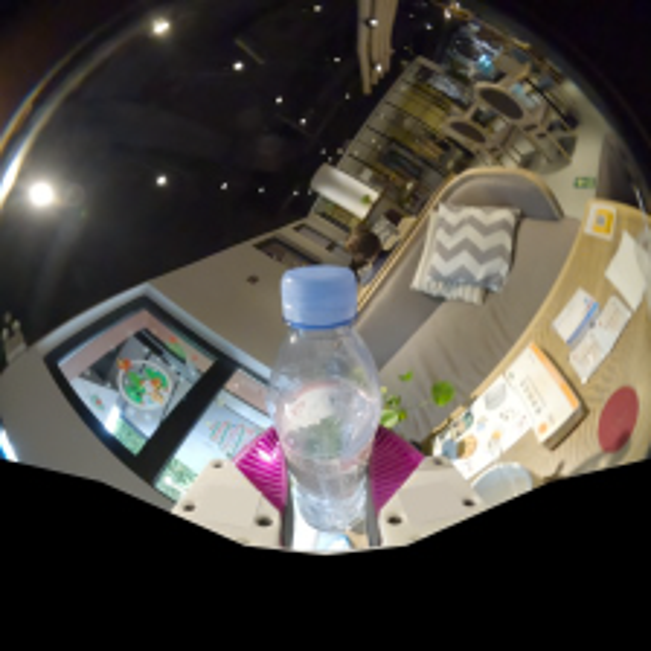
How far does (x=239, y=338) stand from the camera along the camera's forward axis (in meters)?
1.94

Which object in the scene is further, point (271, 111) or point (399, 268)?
point (271, 111)

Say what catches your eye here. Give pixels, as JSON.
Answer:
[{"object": "pale blue cap", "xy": [321, 297]}]

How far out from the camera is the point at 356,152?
495.3cm

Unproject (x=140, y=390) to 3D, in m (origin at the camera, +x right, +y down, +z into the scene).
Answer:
(-1.142, 0.410, 1.201)

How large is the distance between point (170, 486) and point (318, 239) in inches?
212.00

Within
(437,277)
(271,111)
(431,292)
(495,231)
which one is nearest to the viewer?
(495,231)

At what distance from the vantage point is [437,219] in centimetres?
107.9

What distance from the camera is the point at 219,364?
1733mm

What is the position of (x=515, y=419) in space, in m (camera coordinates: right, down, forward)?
(0.314, 0.160, 0.309)

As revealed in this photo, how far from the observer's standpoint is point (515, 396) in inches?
13.28

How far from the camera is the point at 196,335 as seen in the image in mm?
1816

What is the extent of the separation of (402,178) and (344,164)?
1.55m

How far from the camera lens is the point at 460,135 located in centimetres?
195.2

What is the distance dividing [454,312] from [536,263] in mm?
480

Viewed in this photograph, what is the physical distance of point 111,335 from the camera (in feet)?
4.42

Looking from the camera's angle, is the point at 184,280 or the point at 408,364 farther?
the point at 184,280

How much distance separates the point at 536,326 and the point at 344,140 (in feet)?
19.26
